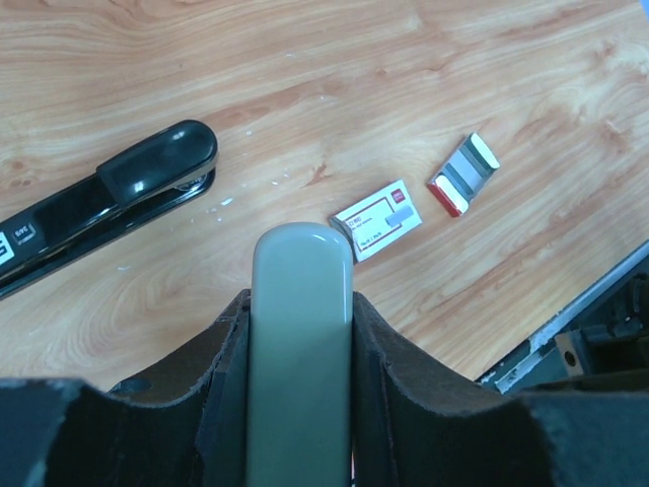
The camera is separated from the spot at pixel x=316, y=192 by 328 millimeters.
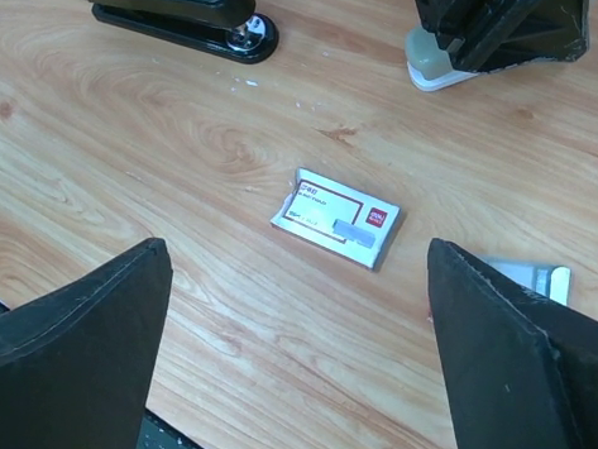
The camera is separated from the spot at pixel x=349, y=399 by 306 millimeters.
